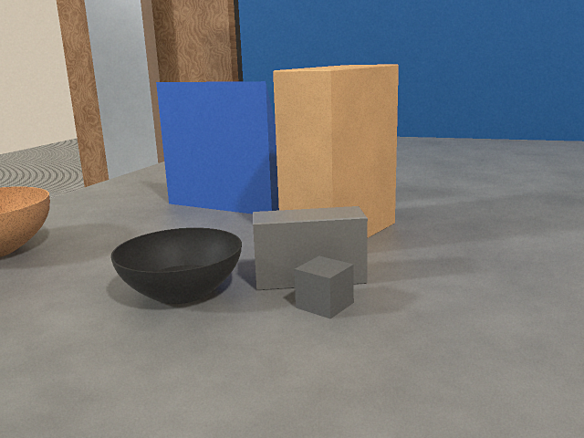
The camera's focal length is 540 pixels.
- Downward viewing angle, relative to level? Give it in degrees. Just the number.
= 17
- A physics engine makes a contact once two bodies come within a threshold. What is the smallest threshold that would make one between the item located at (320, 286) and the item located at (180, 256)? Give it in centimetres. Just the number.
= 4.1
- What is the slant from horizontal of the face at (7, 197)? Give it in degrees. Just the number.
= 78
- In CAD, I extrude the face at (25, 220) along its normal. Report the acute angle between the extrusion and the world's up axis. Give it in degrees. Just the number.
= 76
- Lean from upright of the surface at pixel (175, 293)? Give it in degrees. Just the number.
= 39
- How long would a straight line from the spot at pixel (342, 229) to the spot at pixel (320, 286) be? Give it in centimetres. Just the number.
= 5.1
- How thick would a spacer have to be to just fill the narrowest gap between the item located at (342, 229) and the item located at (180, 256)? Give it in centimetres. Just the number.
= 0.8
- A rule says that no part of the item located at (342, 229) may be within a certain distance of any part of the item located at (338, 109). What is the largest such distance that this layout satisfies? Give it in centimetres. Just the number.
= 2.5
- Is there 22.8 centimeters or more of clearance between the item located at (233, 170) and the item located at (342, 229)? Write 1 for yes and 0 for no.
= 0
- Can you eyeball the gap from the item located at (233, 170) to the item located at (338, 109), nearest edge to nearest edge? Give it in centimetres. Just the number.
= 5.9
